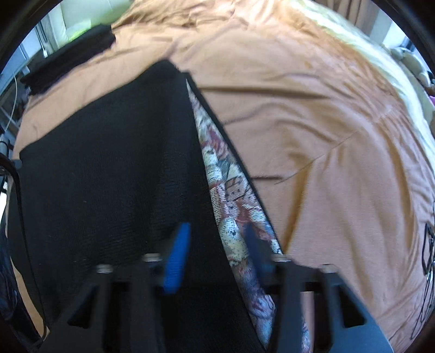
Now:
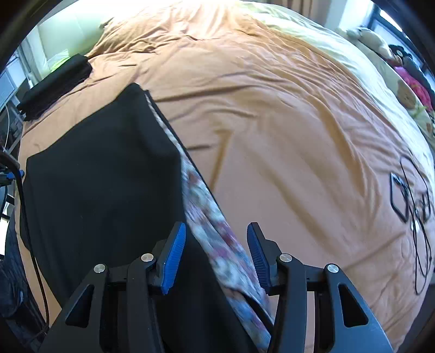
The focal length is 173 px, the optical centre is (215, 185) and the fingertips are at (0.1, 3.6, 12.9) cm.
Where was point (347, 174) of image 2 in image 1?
[403, 229]
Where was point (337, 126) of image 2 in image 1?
[402, 168]
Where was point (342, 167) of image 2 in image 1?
[401, 221]
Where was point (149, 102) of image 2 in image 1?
[188, 89]
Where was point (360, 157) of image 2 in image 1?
[414, 209]
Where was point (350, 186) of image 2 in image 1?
[403, 243]
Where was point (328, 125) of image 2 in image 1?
[395, 166]
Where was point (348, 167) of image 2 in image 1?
[406, 221]
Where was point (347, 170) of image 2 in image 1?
[404, 225]
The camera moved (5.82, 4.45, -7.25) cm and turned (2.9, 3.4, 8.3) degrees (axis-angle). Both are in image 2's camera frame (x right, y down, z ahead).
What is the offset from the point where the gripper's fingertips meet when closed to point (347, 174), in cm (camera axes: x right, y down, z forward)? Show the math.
Same point in image 1: (403, 229)
Lens distortion: too large to triangulate
Estimated depth ≈ 18.9 cm
Right of the camera ≈ 18.4 cm
Down from the camera ≈ -1.6 cm
From the fingertips = (right, down, depth) - fingertips = (18.4, -1.6, 18.9) - (0.1, 3.6, 12.9) = (18.3, -5.2, 6.0) cm
Between the fingers? no
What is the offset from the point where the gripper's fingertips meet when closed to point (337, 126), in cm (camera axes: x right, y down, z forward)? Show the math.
Same point in image 1: (402, 168)
Lens distortion: too large to triangulate
Estimated depth ≈ 22.3 cm
Right of the camera ≈ 20.3 cm
Down from the camera ≈ -9.9 cm
From the fingertips = (right, down, depth) - fingertips = (20.3, -9.9, 22.3) - (0.1, 3.6, 12.9) = (20.2, -13.5, 9.4) cm
Between the fingers? no
